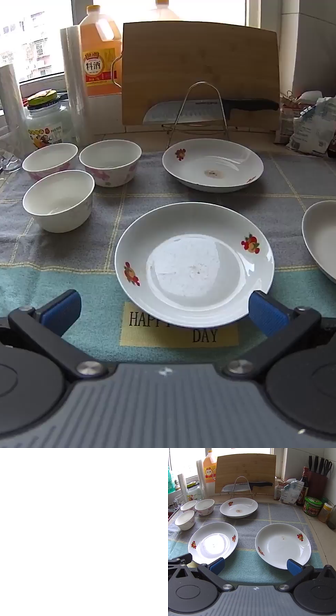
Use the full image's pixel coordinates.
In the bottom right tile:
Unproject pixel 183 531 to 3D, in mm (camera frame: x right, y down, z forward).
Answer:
(-325, -7, 371)

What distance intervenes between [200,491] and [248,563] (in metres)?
0.583

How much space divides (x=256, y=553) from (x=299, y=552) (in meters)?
0.142

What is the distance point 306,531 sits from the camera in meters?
0.358

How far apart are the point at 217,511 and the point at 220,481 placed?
20.1cm

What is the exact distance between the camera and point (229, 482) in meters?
0.496

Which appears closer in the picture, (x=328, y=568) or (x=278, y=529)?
(x=328, y=568)

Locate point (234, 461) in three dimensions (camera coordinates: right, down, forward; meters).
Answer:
(-0.108, -0.408, 0.445)

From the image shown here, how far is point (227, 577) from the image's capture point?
23.6cm

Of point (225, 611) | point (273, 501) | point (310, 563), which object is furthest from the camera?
point (273, 501)

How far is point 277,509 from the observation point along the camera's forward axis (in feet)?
1.552

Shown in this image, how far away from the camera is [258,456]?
1.384ft

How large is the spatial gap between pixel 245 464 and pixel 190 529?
0.443m

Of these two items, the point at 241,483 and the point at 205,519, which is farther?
the point at 241,483

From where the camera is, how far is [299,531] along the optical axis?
12.44 inches

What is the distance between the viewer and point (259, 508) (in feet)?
1.585

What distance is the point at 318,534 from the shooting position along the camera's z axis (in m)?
0.349
